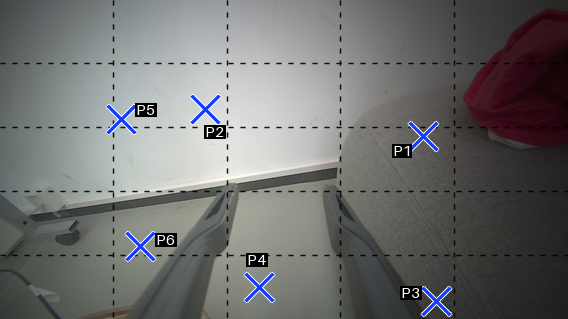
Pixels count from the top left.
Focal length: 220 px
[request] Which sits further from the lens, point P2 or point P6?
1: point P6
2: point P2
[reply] 1
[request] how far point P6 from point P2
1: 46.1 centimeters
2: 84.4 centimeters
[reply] 1
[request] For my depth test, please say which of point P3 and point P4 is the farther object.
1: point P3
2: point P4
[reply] 2
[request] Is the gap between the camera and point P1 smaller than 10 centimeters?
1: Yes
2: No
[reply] 2
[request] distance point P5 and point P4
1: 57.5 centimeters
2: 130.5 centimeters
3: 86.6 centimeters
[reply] 1
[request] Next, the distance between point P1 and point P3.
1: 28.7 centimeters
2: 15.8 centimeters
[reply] 2
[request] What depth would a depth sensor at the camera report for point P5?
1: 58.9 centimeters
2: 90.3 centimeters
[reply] 1
